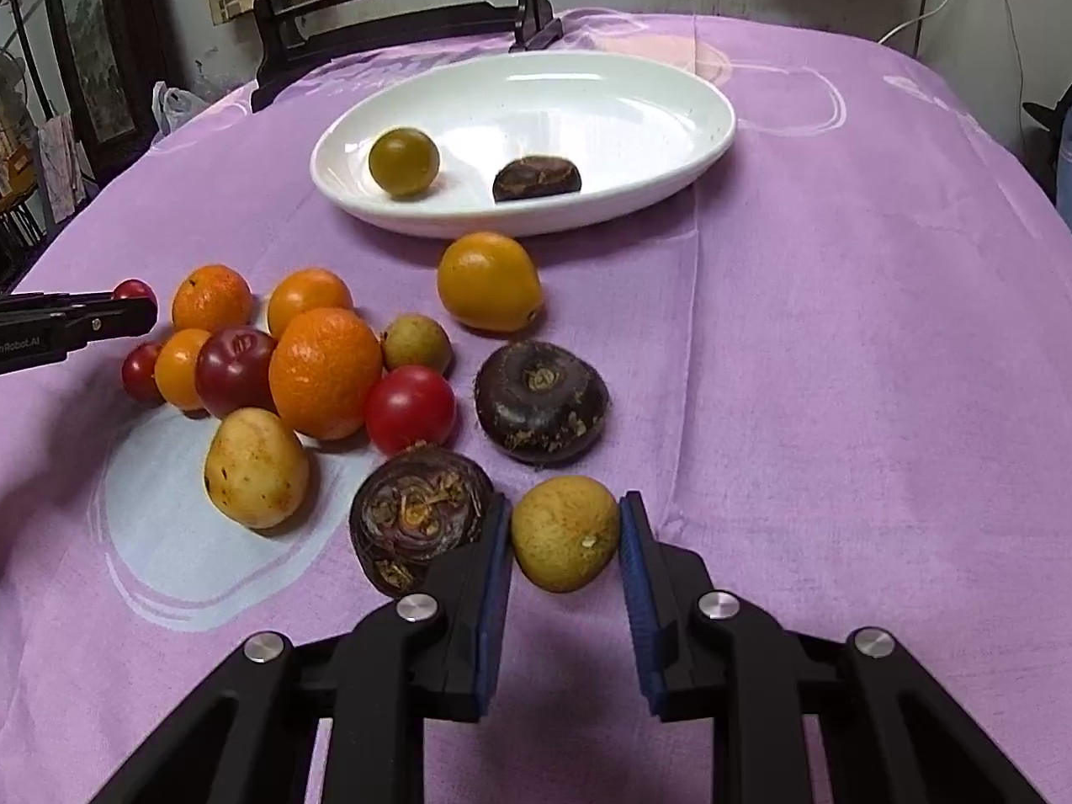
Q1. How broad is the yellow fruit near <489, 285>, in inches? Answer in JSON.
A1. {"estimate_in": 1.5}

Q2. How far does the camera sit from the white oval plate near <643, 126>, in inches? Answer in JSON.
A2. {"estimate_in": 12.2}

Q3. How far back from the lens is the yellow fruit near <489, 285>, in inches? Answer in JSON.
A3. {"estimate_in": 7.3}

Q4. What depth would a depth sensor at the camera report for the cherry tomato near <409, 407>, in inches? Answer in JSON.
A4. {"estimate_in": 6.1}

